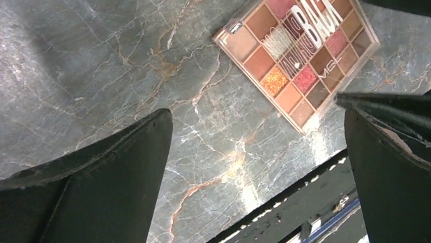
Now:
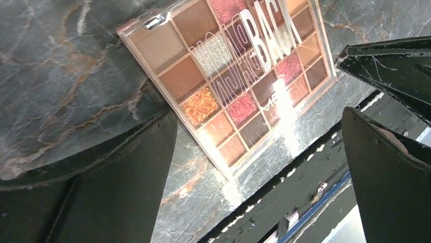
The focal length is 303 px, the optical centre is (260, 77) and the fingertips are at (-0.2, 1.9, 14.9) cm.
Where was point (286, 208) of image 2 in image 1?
[309, 212]
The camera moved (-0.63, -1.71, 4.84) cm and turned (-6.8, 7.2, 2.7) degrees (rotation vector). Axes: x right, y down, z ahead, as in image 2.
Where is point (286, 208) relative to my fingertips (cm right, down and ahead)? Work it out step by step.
In image 1: (309, 212)
Lens distortion: small
Without the rotation = (309, 212) rotated by (6.8, -7.2, -2.7) degrees = (274, 168)
Shift in y = 168 − 208 = -40 px
Pixels from centre = 168 − 77 = 91 px
Depth = (focal length × move down − pixels from centre × move ahead) ÷ shift = (303 × (-1.71) − 91 × 4.84) ÷ (-40) = (-518.13 − 440.44) ÷ (-40) = -958.57 ÷ (-40) = 24.0 cm
Right of the camera = (x − centre x) × depth ÷ focal length = (286 − 260) × 24.0 ÷ 303 = 2.1 cm
Down from the camera = (y − centre y) × depth ÷ focal length = (208 − 77) × 24.0 ÷ 303 = 10.4 cm
From the fingertips = (right, down, depth) − fingertips = (2.1, 10.4, 24.0) − (-0.2, 1.9, 14.9) = (2.3, 8.5, 9.1) cm
Would the fingertips close on that exact spot? no
